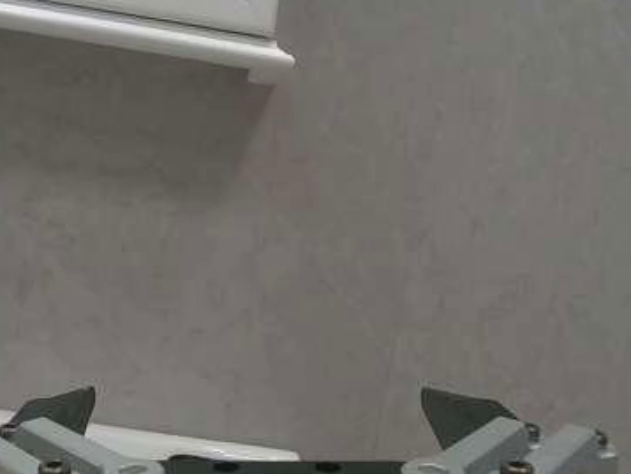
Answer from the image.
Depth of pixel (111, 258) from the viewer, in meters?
0.663 m
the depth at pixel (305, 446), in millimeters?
709 mm
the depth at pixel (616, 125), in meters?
0.727 m
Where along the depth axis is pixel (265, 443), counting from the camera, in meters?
0.702 m
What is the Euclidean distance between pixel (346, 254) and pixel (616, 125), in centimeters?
29.7 cm
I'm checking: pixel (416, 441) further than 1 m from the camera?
no
